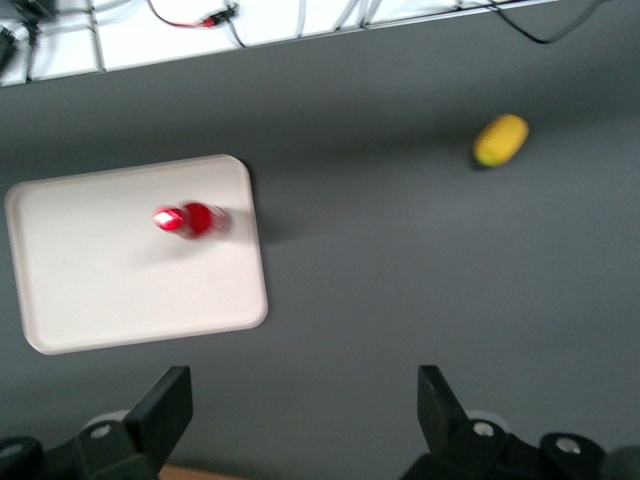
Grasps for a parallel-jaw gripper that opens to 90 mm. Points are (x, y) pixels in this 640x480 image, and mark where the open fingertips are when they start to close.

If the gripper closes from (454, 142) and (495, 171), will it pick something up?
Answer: No

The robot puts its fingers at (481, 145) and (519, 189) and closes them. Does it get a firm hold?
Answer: No

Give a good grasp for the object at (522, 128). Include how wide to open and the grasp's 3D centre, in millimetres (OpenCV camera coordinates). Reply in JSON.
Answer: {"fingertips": [[480, 125], [514, 158]], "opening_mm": 72, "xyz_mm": [259, -148, 575]}

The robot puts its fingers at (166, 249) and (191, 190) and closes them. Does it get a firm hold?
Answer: Yes

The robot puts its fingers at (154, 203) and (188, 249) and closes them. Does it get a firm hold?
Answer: Yes

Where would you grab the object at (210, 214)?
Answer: [[164, 194], [199, 243]]

